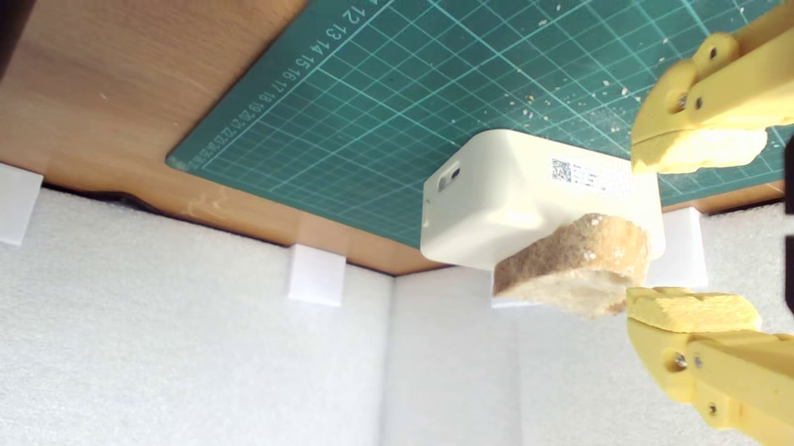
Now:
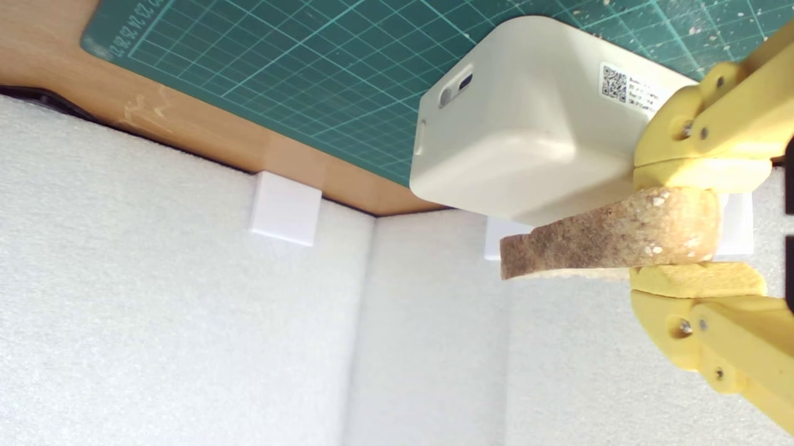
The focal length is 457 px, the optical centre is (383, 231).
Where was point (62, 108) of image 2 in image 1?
[136, 206]
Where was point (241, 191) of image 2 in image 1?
[278, 262]
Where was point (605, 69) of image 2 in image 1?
[553, 161]
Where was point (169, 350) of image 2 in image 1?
[223, 406]
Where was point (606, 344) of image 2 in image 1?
[601, 373]
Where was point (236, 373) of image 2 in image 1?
[280, 425]
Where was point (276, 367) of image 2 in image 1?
[314, 418]
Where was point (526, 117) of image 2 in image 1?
[499, 199]
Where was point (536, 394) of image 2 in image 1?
[547, 424]
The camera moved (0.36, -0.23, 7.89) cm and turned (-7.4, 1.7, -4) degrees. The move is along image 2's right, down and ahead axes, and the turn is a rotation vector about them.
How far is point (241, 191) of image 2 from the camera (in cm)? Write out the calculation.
In image 1: (278, 262)
Lens distortion: small
With the camera's turn undone = (278, 262) rotated by (7.4, -1.7, 4) degrees = (264, 195)
Disparity in x = 264 - 241 = 23 px
Pixels from centre = 264 - 383 = -119 px
Depth = (focal length * move right - pixels from centre * move ahead) / disparity = (457 * 0.36 - (-119) * 7.89) / 23 = (164.52 - (-938.91)) / 23 = 1103.43 / 23 = 48.0 cm
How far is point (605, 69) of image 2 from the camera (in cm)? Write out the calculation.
In image 1: (553, 161)
Lens distortion: small
With the camera's turn undone = (553, 161) rotated by (7.4, -1.7, 4) degrees = (549, 112)
Disparity in x = 549 - 605 = -56 px
Pixels from centre = 549 - 383 = 166 px
Depth = (focal length * move right - pixels from centre * move ahead) / disparity = (457 * 0.36 - 166 * 7.89) / (-56) = (164.52 - 1309.74) / (-56) = -1145.22 / (-56) = 20.5 cm
